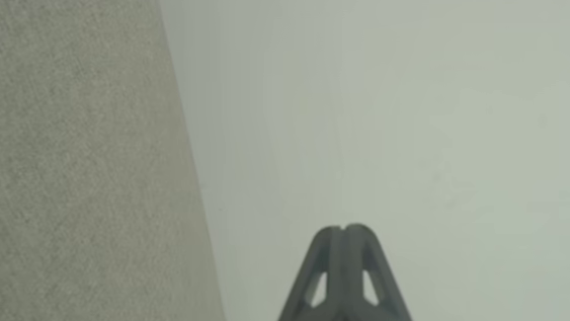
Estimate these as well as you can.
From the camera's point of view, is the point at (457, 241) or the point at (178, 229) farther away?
The point at (457, 241)
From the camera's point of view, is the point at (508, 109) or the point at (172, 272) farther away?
The point at (508, 109)
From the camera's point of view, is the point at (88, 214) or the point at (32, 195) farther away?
The point at (88, 214)
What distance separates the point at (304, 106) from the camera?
60.4 cm
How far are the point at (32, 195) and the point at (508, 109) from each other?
49.1 cm
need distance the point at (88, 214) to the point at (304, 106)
37.6 cm
